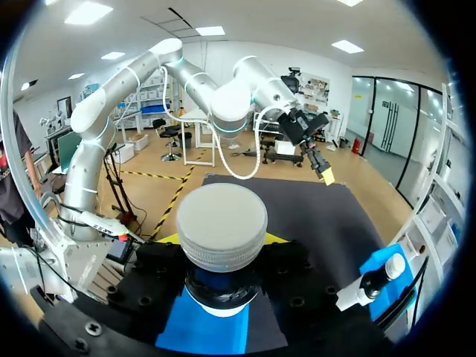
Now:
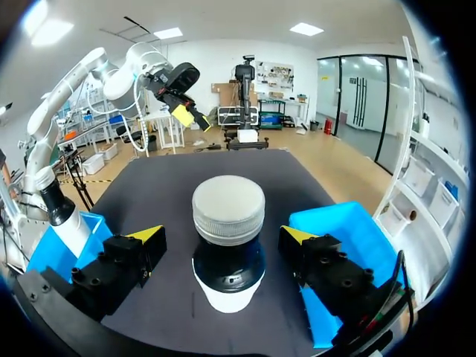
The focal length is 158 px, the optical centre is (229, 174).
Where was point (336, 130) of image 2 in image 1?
[364, 151]
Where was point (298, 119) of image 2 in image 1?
[329, 134]
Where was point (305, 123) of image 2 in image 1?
[336, 139]
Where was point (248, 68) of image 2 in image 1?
[293, 81]
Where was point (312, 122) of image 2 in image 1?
[341, 139]
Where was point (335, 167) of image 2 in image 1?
[360, 190]
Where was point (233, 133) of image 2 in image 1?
[269, 142]
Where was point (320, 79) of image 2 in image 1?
[353, 96]
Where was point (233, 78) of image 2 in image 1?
hidden
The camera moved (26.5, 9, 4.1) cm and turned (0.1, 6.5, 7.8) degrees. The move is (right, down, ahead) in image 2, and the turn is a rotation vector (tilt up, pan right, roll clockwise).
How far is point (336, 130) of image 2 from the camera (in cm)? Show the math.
In image 1: (364, 151)
Lens distortion: too large to triangulate
Depth ≈ 336.9 cm
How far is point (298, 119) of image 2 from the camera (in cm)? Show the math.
In image 1: (329, 134)
Lens distortion: too large to triangulate
Depth ≈ 401.5 cm
